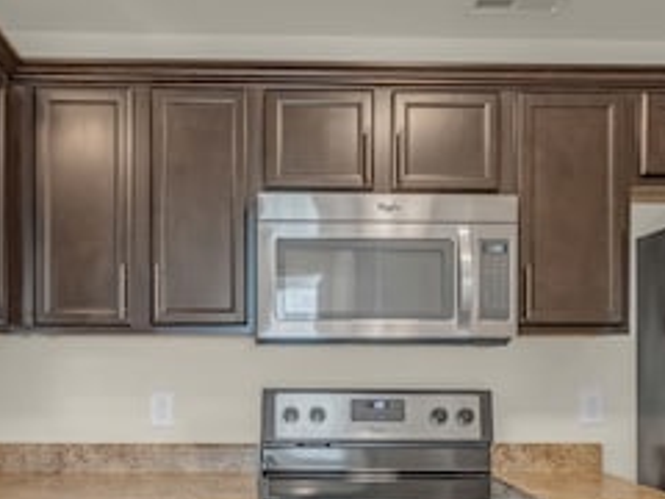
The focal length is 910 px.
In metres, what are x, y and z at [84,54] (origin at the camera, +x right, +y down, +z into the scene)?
(-0.86, -0.66, 3.19)

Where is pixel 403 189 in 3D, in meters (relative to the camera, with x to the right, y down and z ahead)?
(0.22, -0.18, 2.94)

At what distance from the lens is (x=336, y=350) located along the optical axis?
3.14 m

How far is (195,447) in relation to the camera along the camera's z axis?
3054mm

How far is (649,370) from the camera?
10.1 ft

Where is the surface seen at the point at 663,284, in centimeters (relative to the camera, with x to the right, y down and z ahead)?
(105, 12, 297)

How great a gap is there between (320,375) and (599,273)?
0.98 metres

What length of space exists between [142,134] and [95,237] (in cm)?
36

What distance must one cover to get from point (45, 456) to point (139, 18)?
1.50 m

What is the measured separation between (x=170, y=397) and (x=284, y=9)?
1332 mm

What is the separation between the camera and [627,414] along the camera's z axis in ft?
10.5

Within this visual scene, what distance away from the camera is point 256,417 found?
3.10 meters

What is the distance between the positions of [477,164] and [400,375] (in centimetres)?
75

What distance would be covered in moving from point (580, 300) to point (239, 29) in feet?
4.72

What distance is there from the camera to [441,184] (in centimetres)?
296

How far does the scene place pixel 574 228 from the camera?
2958 mm

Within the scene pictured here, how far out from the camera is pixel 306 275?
9.06ft

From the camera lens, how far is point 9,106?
2.81 metres
